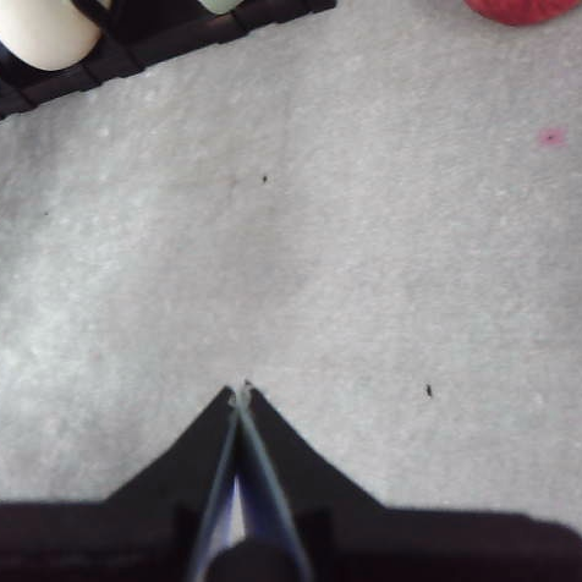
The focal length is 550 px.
[request] Hand frame: the rack @ column 151, row 43's up/down offset from the tool axis (cm)? No need to be exact.
[reply] 10 up
[request] hmm, the rack @ column 151, row 43... left of my hand or right?
[reply] left
[request] Would the rack @ column 151, row 43 remain out ahead of the end effector after it moves 67 centimeters forward? Reply YES or NO.
[reply] NO
